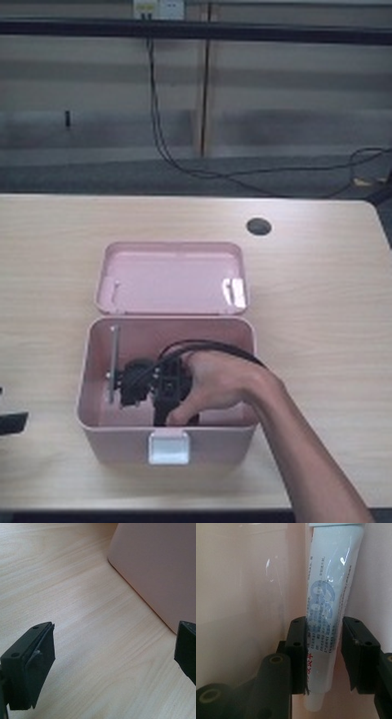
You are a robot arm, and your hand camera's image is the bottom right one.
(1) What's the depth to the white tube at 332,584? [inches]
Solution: 3.4in
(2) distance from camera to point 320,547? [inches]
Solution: 3.3in
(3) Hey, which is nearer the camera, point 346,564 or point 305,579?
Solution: Point 346,564
